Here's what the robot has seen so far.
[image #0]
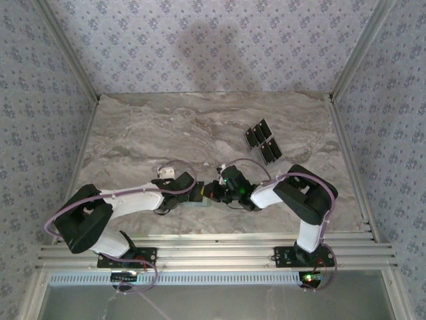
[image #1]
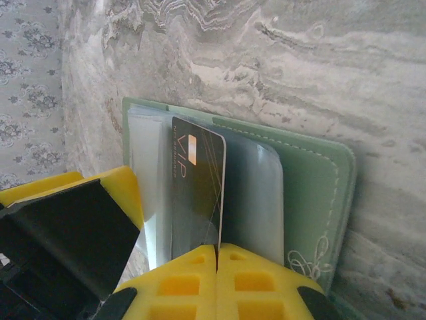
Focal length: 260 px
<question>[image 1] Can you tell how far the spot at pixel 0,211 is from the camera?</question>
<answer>11.0 cm</answer>
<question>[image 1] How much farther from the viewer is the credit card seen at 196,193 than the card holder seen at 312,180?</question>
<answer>3.2 cm</answer>
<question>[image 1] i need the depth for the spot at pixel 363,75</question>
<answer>6.3 cm</answer>
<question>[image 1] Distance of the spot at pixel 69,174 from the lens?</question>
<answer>22.6 cm</answer>
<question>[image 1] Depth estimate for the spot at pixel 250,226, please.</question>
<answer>8.9 cm</answer>
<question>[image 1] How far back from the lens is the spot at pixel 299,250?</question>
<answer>7.8 cm</answer>
